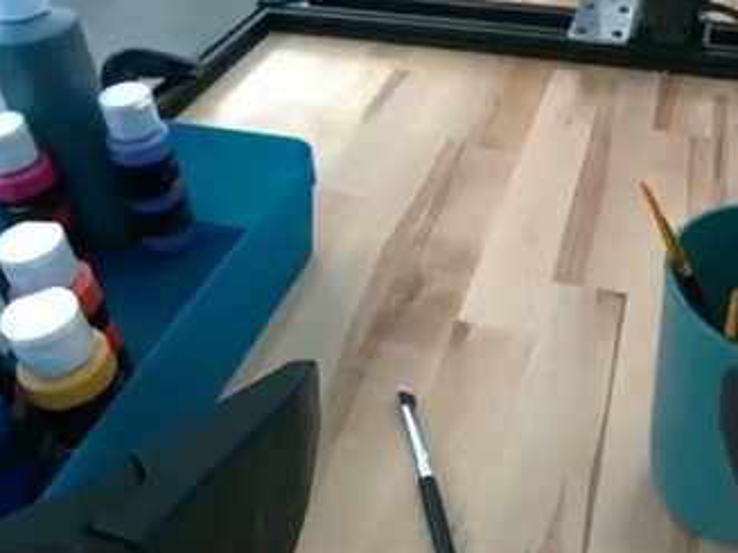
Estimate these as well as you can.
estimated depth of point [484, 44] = 63 cm
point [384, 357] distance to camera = 38 cm
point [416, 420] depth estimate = 35 cm
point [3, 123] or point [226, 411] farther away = point [3, 123]
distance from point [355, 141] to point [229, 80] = 16 cm
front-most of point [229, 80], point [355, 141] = point [355, 141]
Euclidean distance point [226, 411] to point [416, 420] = 26 cm
